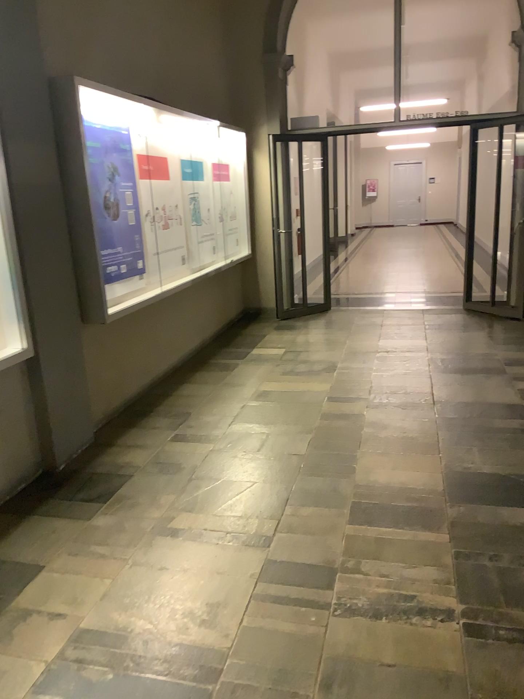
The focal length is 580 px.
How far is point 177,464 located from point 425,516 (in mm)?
1427

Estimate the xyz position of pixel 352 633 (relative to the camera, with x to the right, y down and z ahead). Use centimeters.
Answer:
(32, 101, 201)

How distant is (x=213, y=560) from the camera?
2453 millimetres

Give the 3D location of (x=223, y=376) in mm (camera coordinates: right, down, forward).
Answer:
(-314, 297, 4922)

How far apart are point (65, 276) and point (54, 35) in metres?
1.40

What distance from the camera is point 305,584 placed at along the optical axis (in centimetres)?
227

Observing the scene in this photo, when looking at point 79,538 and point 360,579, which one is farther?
point 79,538

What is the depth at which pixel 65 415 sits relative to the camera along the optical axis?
338 cm

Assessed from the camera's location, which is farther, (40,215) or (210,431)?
(210,431)

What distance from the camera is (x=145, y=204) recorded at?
14.8 feet

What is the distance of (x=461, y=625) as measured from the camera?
2027mm

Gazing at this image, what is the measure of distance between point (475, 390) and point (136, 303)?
2568 mm

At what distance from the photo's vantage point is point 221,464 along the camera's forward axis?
10.9 feet

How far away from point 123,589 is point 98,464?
1.25 metres

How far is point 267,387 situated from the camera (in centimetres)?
458

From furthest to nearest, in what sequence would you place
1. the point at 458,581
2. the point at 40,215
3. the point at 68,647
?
1. the point at 40,215
2. the point at 458,581
3. the point at 68,647

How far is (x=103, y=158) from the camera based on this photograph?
12.7ft

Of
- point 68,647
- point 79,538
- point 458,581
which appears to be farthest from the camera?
point 79,538

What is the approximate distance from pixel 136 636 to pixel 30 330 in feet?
5.46

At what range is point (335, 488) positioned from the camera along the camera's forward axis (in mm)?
2984

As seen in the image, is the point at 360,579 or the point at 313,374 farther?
the point at 313,374

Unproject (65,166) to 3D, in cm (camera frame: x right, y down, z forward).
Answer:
(-113, -102, 337)

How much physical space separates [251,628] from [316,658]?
0.87 ft
